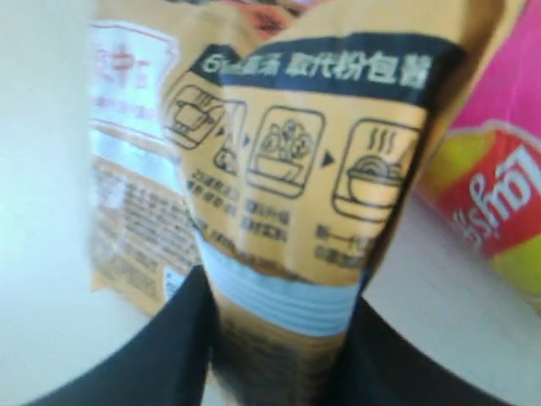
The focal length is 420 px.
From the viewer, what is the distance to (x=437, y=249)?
0.167 meters

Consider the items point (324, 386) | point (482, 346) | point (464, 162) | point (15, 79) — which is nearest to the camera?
point (324, 386)

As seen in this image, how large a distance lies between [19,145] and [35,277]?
0.083 metres

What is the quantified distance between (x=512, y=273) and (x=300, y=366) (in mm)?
77

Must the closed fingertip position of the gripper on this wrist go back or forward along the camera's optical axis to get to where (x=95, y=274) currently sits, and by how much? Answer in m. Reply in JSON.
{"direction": "forward", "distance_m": 0.097}

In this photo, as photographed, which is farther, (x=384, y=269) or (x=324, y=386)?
(x=384, y=269)

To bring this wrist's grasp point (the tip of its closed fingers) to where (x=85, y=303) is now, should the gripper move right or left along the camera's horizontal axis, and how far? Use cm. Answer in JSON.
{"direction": "left", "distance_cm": 9.5}

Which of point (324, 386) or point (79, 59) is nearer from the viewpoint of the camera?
point (324, 386)

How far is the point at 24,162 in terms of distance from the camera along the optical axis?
10.04 inches

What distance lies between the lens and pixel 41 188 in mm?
247

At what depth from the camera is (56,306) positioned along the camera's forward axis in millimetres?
226

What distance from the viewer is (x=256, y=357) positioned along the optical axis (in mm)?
75

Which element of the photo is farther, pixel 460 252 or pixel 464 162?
pixel 460 252

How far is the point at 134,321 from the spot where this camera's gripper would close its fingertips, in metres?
0.112

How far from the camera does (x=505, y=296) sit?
15.5 cm

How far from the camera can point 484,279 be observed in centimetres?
15.8

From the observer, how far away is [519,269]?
4.41 inches

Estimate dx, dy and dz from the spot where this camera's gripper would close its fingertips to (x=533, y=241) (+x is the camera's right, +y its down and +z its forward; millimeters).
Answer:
(66, -18, -15)

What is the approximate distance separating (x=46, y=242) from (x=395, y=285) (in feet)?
0.623

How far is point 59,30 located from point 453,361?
0.289m

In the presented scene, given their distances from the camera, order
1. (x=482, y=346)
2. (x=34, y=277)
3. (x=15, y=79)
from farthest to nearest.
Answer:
(x=15, y=79), (x=34, y=277), (x=482, y=346)

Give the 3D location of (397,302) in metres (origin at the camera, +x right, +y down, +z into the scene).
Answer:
(0.051, 0.047, 0.167)

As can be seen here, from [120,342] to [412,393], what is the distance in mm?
184

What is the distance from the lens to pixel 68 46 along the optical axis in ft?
0.874

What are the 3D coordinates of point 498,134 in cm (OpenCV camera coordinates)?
(5.8, -1.3, 10.6)

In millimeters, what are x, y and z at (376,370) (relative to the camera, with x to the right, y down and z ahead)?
(16, 27, 61)

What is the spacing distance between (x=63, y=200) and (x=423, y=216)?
192 mm
